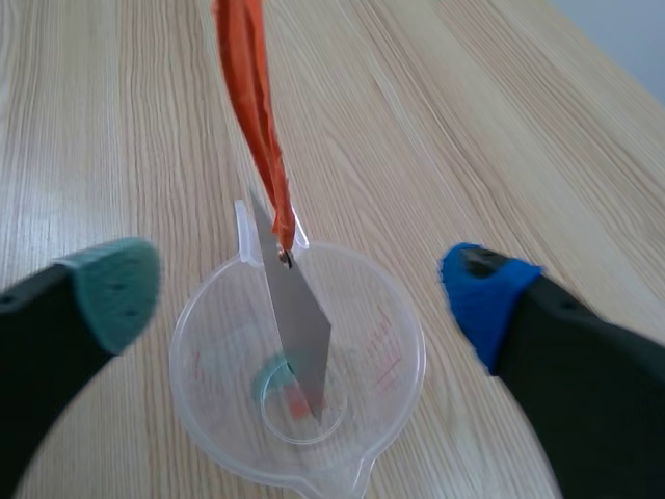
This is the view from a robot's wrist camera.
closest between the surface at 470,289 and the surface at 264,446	surface at 470,289
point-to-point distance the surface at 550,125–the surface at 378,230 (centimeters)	20.0
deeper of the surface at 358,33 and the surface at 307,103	surface at 358,33
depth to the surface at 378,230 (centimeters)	29.0
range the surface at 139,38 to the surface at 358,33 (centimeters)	21.6
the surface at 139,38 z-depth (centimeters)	38.9
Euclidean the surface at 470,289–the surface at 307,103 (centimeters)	29.4
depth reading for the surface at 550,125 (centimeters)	35.9
